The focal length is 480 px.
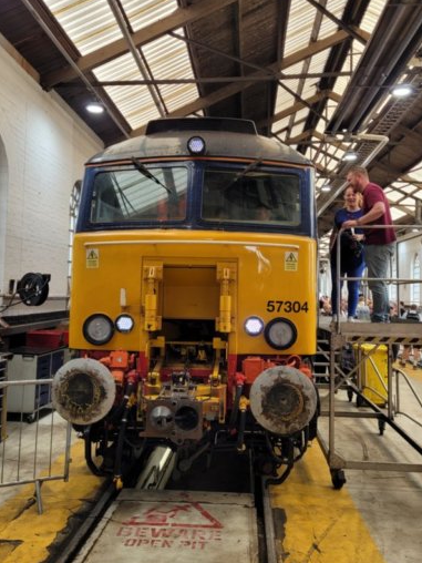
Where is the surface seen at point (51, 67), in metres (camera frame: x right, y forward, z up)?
(-3.40, 10.09, 4.57)

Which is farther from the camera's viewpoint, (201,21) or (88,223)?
(201,21)

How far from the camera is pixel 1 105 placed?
8.80m

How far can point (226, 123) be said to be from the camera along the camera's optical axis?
4.95 meters

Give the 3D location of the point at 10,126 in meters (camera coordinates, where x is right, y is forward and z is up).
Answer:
(-3.87, 9.21, 2.99)

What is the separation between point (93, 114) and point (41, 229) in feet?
12.8

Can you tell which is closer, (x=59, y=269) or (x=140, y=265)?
(x=140, y=265)

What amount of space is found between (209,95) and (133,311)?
9978 mm

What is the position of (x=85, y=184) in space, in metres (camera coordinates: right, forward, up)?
(-1.28, 4.89, 0.99)

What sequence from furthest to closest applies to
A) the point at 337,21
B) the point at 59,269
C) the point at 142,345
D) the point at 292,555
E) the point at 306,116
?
the point at 306,116 → the point at 59,269 → the point at 337,21 → the point at 142,345 → the point at 292,555

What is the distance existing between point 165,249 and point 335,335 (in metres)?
1.89

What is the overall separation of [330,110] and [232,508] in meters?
15.2

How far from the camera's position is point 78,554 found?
3.63 meters

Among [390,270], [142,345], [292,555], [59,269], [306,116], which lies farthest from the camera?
[306,116]

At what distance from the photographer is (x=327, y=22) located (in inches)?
451

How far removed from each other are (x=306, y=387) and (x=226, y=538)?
4.49 feet

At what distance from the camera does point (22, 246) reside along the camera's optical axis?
9925 mm

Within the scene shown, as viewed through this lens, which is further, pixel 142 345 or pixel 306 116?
pixel 306 116

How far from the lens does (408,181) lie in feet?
60.4

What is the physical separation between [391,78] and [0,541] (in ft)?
23.6

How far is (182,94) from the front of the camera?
1285cm

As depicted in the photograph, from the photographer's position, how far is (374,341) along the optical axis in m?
4.87

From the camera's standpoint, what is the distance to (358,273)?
19.6ft
